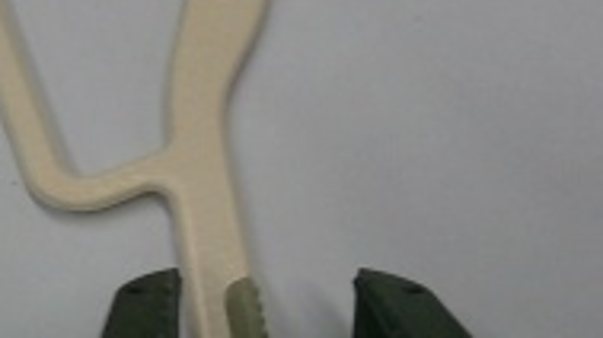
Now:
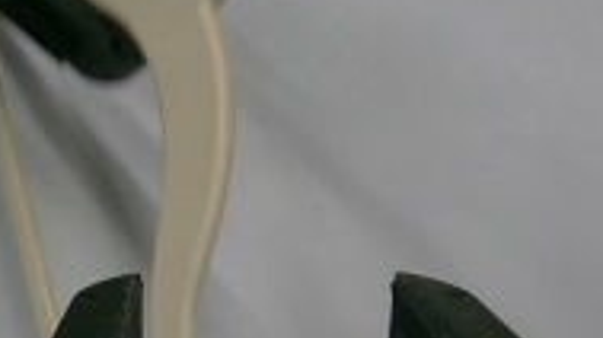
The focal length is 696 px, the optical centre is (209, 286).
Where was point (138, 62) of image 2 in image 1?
moved
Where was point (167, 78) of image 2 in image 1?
moved
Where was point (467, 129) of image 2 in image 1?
out of view
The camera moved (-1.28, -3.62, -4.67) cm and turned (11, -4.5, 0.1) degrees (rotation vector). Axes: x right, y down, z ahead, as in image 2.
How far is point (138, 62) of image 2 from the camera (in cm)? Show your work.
Same point in image 1: it moved, so can't triangulate
Depth ~ 18.4 cm
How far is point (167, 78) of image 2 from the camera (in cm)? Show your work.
Same point in image 1: it moved, so can't triangulate
Depth ~ 15.9 cm
